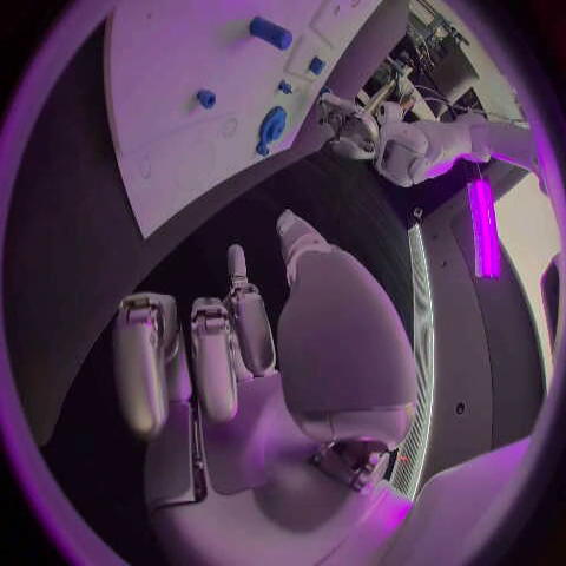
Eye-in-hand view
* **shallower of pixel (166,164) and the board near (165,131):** the board near (165,131)
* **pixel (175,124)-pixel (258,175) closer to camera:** pixel (175,124)
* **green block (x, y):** not in view
